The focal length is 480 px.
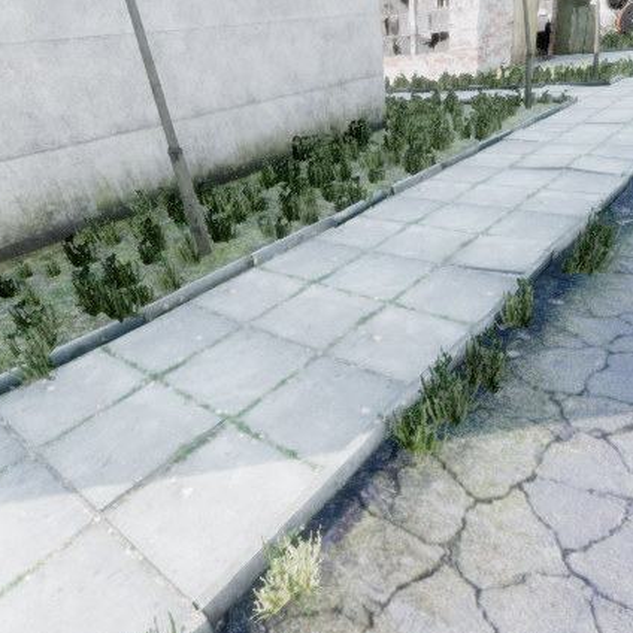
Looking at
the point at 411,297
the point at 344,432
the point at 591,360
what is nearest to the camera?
the point at 344,432

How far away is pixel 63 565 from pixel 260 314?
2.74m

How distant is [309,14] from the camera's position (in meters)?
10.5

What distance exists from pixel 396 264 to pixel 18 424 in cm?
385

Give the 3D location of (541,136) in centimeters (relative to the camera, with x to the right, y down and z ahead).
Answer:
(476, -377, 991)

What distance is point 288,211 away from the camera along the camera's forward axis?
7.23m

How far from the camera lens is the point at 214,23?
9.05 meters

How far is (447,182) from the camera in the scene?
26.2ft

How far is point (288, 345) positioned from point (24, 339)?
252cm

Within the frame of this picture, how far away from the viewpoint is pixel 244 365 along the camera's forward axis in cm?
412

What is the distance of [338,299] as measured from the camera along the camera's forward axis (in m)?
4.92

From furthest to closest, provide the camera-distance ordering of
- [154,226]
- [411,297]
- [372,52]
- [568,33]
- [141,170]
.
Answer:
[568,33] > [372,52] > [141,170] > [154,226] > [411,297]

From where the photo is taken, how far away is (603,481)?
251 cm

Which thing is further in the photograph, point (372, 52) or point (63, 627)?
point (372, 52)

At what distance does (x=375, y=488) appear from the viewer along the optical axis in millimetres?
2747

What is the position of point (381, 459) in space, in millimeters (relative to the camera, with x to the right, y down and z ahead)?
(417, 905, 2942)

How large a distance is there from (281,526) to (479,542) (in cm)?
103

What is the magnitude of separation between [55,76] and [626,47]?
2978 cm

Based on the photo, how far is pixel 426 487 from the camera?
2.69m

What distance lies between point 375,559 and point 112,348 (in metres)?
3.37

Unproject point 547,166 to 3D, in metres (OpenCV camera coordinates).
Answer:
(3.91, -2.51, 7.89)

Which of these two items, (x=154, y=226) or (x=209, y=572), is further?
(x=154, y=226)

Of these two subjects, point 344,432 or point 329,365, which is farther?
point 329,365
